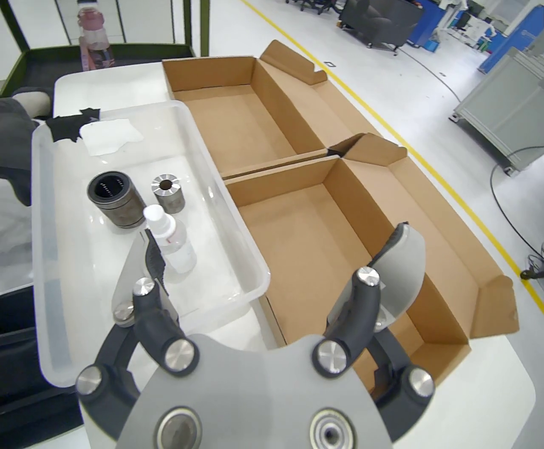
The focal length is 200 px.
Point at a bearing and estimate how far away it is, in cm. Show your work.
Position in the image: (114, 197)
Edge pixels: (104, 213), (134, 184)
Size in pixels = sqrt((134 - 104)**2 + (213 - 184)**2) = 42 px
Real size ~ 5.1 cm
Distance from the camera = focal length * real size / size in pixels = 200 * 5.1 / 42 = 24.3 cm
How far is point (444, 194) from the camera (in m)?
1.472
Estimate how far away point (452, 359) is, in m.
0.223
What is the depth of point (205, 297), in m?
0.273
